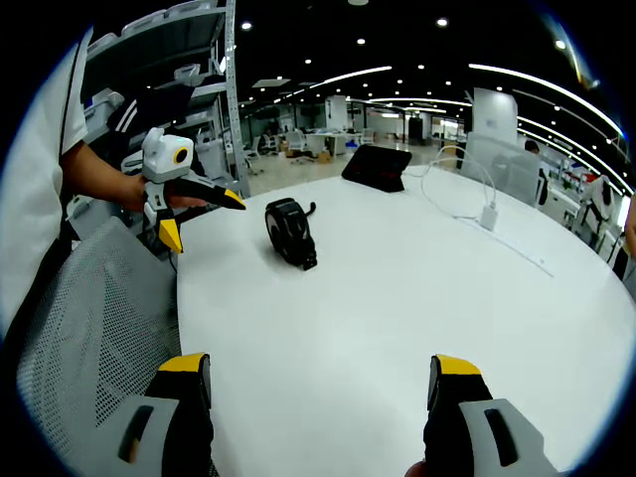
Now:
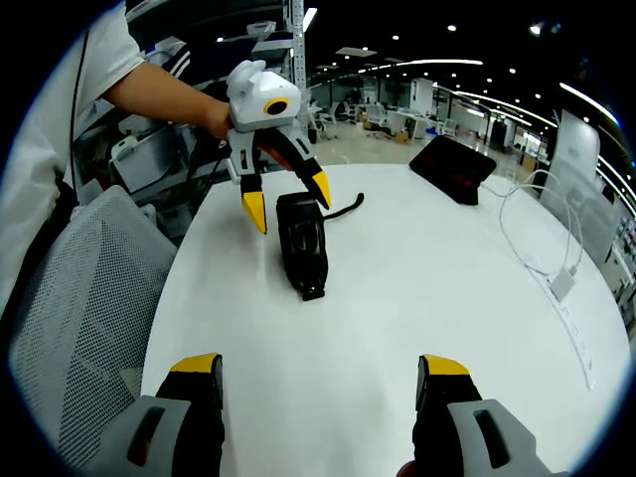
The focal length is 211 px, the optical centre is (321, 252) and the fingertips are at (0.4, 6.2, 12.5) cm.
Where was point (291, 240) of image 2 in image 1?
[288, 227]
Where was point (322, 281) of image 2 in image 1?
[313, 254]
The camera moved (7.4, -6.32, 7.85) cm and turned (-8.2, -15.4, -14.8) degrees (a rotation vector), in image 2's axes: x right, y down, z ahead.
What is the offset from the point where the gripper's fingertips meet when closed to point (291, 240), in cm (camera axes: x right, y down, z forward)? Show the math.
In image 1: (288, 227)
Lens distortion: small
Corrected for the turn = (288, 227) rotated by (8.2, 15.4, 14.8) degrees = (356, 195)
Shift in x = 356 - 291 = 65 px
Pixels from centre = 356 - 321 = 35 px
Depth = (focal length × move right - pixels from centre × move ahead) / shift = (211 × 7.4 - 35 × 7.85) / 65 = (1561.4 - 274.75) / 65 = 1286.65 / 65 = 19.8 cm
Right of the camera = (x - centre x) × depth / focal length = (291 - 321) × 19.8 / 211 = -2.8 cm
Down from the camera = (y - centre y) × depth / focal length = (240 - 252) × 19.8 / 211 = -1.1 cm
Offset = (right, down, depth) - fingertips = (-2.8, -1.1, 19.8) - (0.4, 6.2, 12.5) = (-3.2, -7.3, 7.3) cm
Would closing now pinch that exact spot? no
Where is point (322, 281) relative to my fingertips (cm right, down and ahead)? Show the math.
In image 1: (313, 254)
Lens distortion: small
Corrected for the turn = (313, 254) rotated by (8.2, 15.4, 14.8) degrees = (374, 229)
Shift in x = 374 - 322 = 52 px
Pixels from centre = 374 - 321 = 53 px
Depth = (focal length × move right - pixels from centre × move ahead) / shift = (211 × 7.4 - 53 × 7.85) / 52 = (1561.4 - 416.05) / 52 = 1145.35 / 52 = 22.0 cm
Right of the camera = (x - centre x) × depth / focal length = (322 - 321) × 22.0 / 211 = 0.1 cm
Down from the camera = (y - centre y) × depth / focal length = (281 - 252) × 22.0 / 211 = 3.0 cm
Offset = (right, down, depth) - fingertips = (0.1, 3.0, 22.0) - (0.4, 6.2, 12.5) = (-0.3, -3.2, 9.5) cm
Would closing now pinch that exact spot? no
